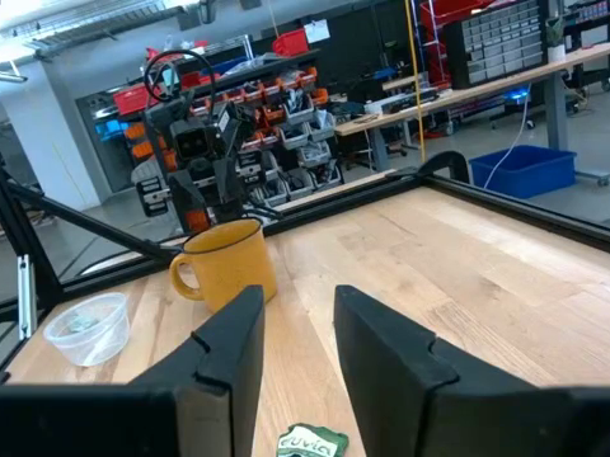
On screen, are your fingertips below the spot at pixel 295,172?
yes
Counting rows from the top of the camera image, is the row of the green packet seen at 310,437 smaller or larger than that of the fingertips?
larger
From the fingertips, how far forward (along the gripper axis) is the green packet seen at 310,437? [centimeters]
13.1 cm
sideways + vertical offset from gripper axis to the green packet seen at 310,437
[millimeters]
28 mm to the right, then 190 mm down
